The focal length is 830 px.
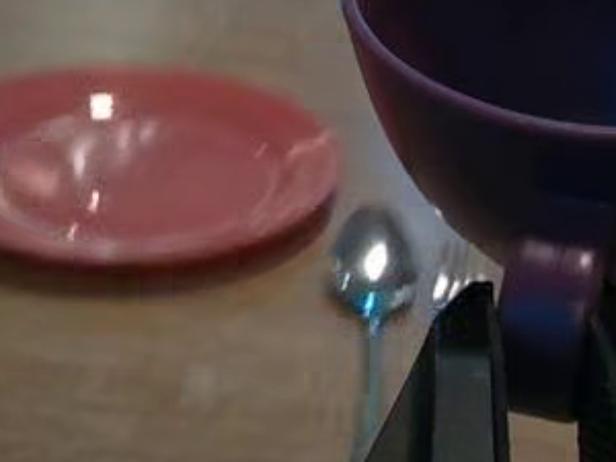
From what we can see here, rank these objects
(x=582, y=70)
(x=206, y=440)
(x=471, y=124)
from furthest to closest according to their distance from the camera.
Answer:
1. (x=206, y=440)
2. (x=582, y=70)
3. (x=471, y=124)

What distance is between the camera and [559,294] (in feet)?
0.304

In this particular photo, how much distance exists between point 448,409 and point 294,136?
37.5 centimetres

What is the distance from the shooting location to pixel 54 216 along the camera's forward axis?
1.217 ft

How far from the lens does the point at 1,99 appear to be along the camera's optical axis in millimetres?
443

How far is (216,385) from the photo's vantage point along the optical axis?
29.6 centimetres

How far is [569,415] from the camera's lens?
9.6 centimetres

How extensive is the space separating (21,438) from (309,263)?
0.428 feet

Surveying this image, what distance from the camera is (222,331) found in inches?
12.58

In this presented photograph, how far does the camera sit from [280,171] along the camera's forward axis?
0.420 meters

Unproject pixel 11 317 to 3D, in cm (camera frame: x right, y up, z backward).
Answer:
(-10.6, -3.1, -32.3)

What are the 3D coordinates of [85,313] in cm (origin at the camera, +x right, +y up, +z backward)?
(-8.1, -3.0, -32.5)

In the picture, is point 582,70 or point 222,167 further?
point 222,167

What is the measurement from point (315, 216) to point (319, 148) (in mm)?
53

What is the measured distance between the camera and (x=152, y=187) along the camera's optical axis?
1.299ft

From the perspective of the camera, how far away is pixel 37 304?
1.080 ft

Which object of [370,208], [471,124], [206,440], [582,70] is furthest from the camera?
[370,208]

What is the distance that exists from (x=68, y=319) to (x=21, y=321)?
1.6 centimetres

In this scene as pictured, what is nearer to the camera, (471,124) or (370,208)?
(471,124)

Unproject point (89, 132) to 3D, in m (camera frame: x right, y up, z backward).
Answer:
(-0.107, 0.050, -0.434)

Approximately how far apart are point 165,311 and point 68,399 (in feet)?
0.168

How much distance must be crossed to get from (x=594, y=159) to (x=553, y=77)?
77mm

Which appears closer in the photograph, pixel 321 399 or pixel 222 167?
pixel 321 399
